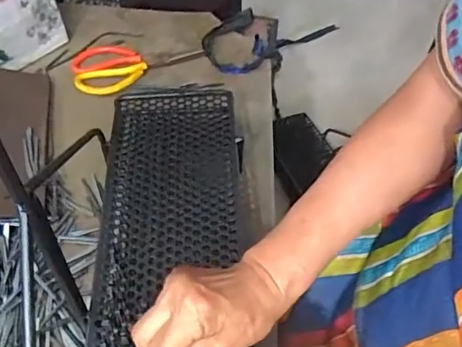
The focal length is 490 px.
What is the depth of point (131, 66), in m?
0.74
